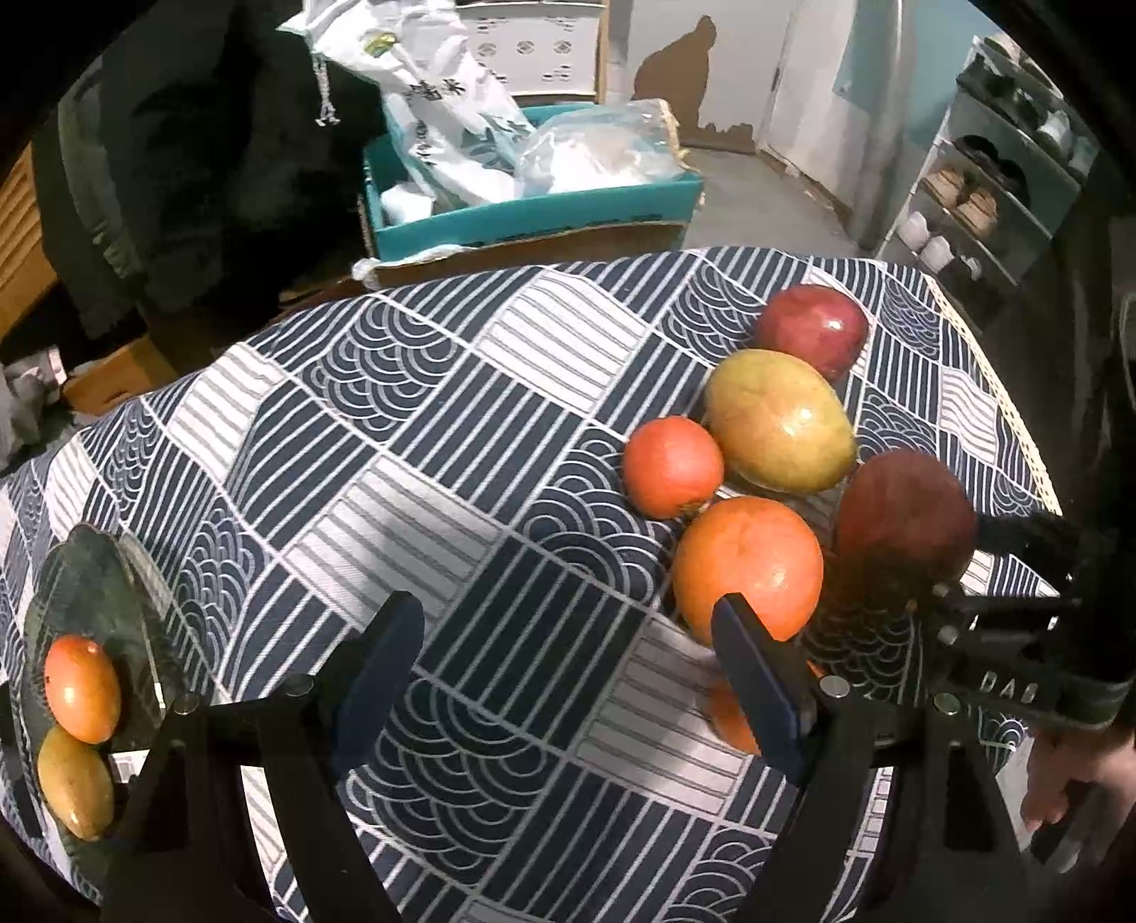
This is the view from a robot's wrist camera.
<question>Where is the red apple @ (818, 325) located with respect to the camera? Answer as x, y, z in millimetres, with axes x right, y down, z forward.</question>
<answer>(135, -82, 194)</answer>
